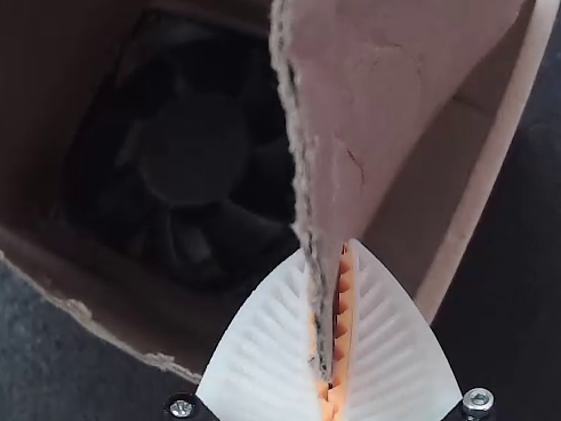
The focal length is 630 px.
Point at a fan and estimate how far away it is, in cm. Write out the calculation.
Location: (181, 164)
Edges: (150, 264), (261, 41)
Size in the image = √((261 - 150)² + (264 - 41)²) = 249 px
Physical size ≈ 9.3 cm
Distance = focal length · physical size / size in the image = 630 · 9.3 / 249 = 23.5 cm
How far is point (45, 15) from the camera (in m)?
0.206
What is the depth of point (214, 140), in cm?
22.3
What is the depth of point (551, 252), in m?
0.212
